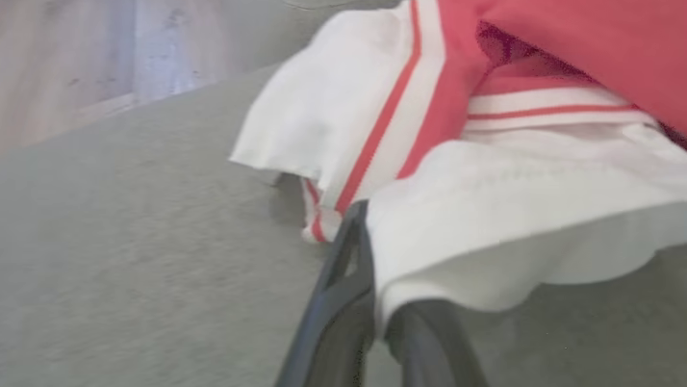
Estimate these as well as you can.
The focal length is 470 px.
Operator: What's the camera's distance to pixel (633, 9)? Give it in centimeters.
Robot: I'd estimate 14.5 centimeters.
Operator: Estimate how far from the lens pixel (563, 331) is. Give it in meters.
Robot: Around 0.133 meters.
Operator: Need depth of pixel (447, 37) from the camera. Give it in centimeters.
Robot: 15.9 centimeters.
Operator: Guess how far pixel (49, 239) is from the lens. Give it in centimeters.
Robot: Pixel (49, 239) sits about 21.0 centimeters away.
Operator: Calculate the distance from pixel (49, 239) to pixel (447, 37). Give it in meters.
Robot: I'd say 0.185 meters.
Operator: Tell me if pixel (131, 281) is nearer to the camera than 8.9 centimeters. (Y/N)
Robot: N
